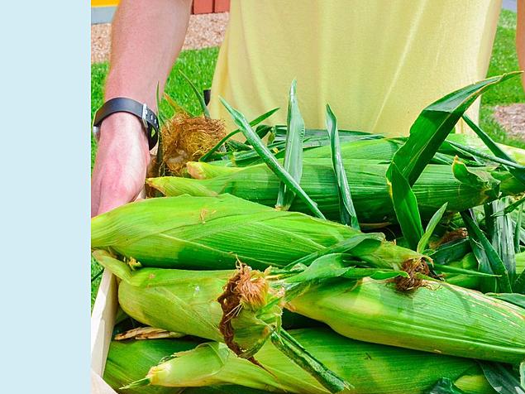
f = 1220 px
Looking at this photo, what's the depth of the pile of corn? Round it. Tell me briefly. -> Roughly 40 inches.
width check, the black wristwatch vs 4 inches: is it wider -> no
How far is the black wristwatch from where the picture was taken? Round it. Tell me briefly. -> Approximately 50 inches.
